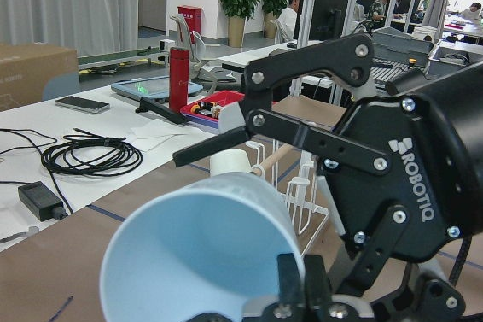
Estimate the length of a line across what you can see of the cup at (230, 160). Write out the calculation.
True size ~ 6.0 cm
Edges: (209, 163), (248, 159)
Size in the image = sqrt((248 - 209)**2 + (163 - 159)**2) = 39 px
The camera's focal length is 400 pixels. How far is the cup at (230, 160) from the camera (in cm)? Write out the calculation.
Depth = focal length * true size / size in the image = 400 * 6.0 / 39 = 61.5 cm
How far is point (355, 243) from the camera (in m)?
0.186
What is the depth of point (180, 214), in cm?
20.2
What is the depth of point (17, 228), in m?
0.734
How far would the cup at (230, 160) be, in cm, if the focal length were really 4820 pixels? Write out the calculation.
Depth = focal length * true size / size in the image = 4820 * 6.0 / 39 = 741.5 cm
